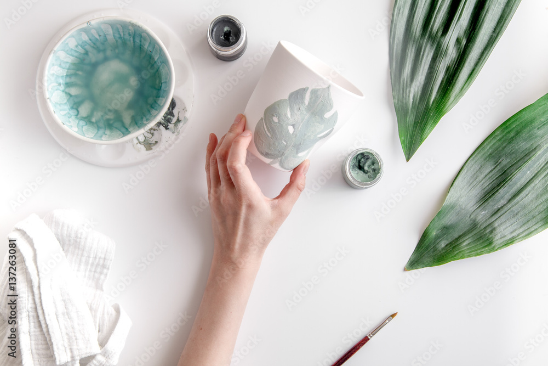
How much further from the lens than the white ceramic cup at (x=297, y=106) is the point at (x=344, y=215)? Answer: 10.2cm
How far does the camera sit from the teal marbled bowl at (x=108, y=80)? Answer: 37.1cm
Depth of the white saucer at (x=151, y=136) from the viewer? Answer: 38.6cm
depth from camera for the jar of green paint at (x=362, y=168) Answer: 39.6cm
